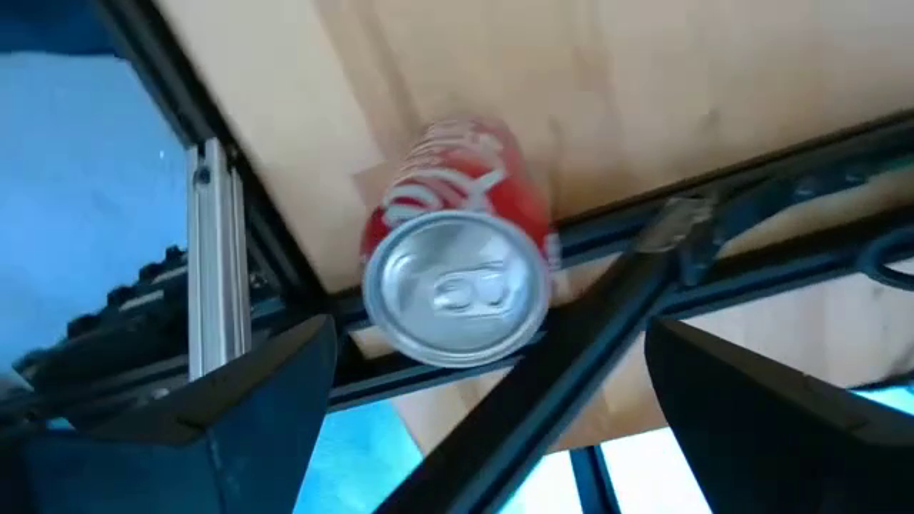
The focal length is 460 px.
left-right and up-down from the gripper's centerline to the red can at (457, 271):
left 0.011 meters, then up 0.002 meters
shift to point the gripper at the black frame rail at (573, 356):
right 0.029 meters, then down 0.032 meters
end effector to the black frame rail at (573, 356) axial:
0.041 meters
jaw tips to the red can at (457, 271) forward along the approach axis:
0.034 meters
